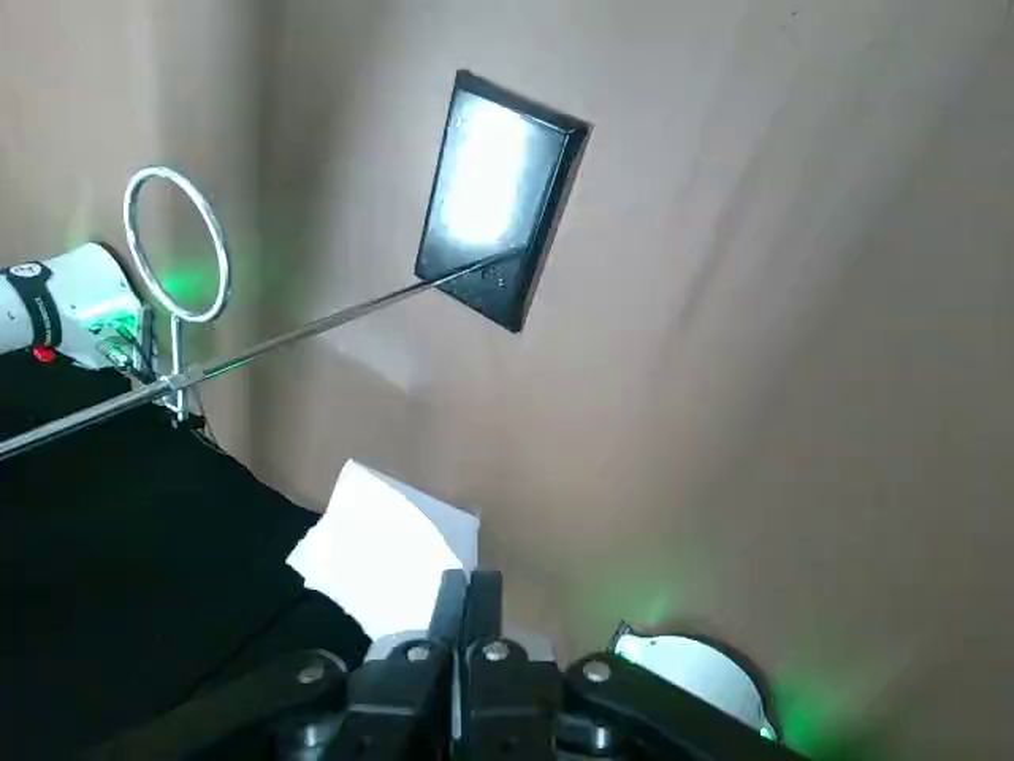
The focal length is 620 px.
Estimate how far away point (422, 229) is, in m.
0.636
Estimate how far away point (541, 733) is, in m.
0.080
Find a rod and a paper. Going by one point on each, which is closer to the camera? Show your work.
Rod: at (202, 371), depth ≈ 36.8 cm
Paper: at (377, 554), depth ≈ 18.2 cm
Compare the depths: 18.2 < 36.8
Closer: paper
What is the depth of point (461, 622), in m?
0.121
